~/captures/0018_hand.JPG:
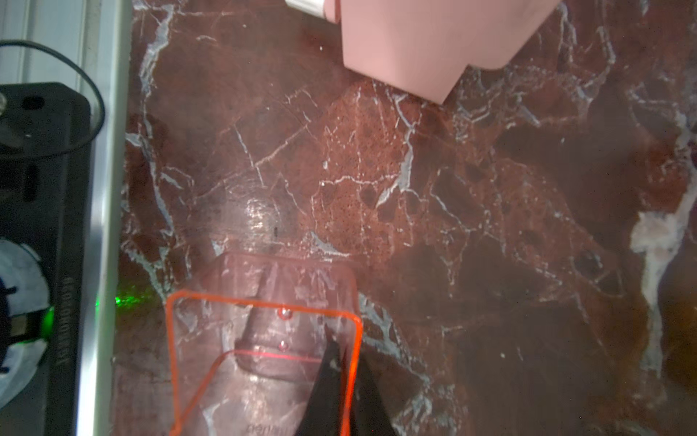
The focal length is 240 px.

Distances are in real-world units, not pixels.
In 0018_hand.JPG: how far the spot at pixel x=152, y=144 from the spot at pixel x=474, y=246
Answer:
6.3 in
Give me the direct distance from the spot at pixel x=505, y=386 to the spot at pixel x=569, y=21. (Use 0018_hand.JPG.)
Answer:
6.6 in
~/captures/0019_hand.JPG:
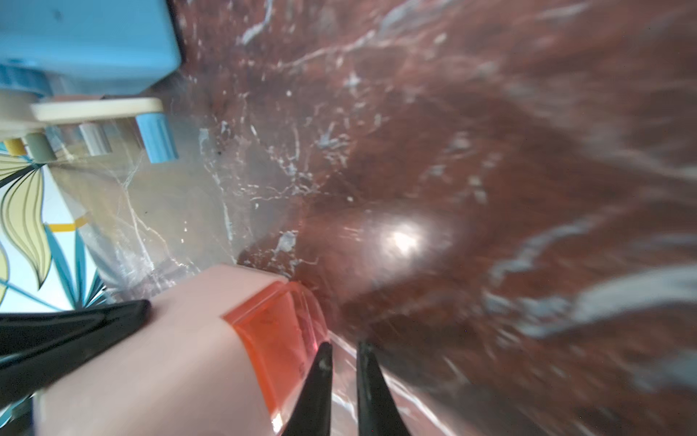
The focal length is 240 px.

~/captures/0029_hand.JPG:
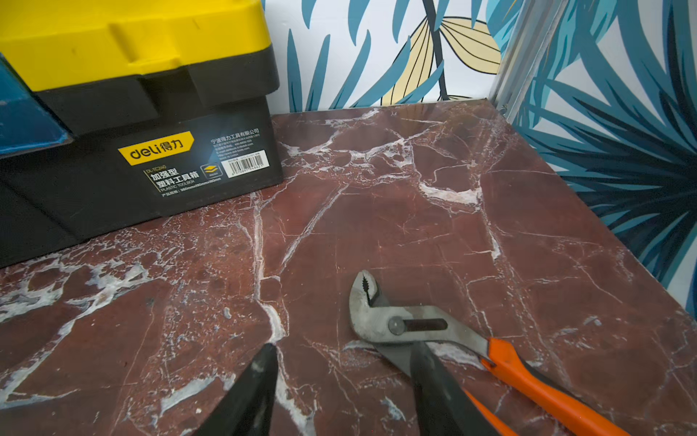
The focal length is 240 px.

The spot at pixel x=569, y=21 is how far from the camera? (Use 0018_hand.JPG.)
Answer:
4.9 in
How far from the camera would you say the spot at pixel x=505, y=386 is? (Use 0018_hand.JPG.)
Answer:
4.2 in
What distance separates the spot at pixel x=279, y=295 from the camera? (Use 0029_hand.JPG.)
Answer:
7.9 in
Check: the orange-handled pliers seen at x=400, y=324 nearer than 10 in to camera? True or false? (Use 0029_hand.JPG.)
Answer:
True
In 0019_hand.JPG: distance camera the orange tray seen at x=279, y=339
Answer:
3.8 in
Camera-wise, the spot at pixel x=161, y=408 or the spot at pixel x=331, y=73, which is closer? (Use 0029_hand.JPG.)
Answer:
The spot at pixel x=161, y=408
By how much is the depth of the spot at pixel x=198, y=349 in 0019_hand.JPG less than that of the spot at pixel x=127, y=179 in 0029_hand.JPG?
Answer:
5.2 in
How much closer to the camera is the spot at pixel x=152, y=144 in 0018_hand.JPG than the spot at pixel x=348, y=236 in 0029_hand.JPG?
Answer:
4.5 in
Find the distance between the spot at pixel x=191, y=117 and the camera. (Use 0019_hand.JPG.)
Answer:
4.7 in
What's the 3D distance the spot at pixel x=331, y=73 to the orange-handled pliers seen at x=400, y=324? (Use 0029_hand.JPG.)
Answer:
14.3 in
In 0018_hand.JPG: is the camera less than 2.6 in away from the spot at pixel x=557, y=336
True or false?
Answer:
False
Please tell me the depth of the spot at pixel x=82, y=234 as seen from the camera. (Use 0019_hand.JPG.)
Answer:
17.8 in
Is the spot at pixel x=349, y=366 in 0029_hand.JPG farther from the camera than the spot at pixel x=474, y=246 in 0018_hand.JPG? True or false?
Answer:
True
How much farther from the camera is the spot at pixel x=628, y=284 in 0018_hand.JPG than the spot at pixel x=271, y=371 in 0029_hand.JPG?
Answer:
0.8 in
